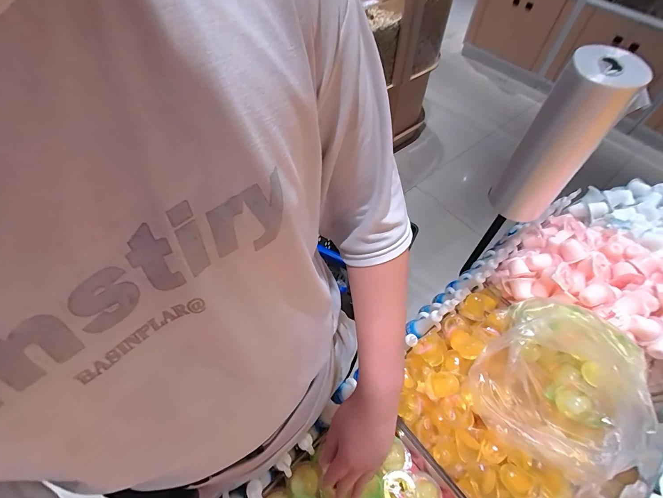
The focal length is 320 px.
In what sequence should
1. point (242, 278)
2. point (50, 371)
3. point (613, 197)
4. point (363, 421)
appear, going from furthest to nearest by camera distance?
point (613, 197), point (363, 421), point (242, 278), point (50, 371)

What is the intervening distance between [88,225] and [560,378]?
0.59m

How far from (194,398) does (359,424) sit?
0.23 meters

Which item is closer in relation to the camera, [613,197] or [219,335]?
[219,335]

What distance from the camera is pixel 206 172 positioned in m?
0.18

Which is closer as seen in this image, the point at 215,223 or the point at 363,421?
the point at 215,223

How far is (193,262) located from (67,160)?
7.7 cm

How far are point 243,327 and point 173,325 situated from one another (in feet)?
0.17

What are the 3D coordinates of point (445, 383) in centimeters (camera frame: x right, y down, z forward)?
(17.6, 20.8, 48.2)

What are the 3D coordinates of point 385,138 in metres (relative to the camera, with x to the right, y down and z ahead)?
(0.055, -0.111, 0.321)

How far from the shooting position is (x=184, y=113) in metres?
0.16

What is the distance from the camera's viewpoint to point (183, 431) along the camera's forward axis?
0.26m

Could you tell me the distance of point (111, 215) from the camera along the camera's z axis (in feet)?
0.53

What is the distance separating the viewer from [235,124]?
0.591ft

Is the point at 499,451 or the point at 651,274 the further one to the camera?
the point at 651,274

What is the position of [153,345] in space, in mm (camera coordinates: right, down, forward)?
(-114, 63, 210)

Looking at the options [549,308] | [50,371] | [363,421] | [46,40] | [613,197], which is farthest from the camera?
[613,197]

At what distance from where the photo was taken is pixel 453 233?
197.8 centimetres

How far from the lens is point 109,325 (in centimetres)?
18.5

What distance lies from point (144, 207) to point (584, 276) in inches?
27.23

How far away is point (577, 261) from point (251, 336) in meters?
0.61

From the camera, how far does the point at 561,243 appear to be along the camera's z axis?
59.5 centimetres

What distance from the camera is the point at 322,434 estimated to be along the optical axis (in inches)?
21.05
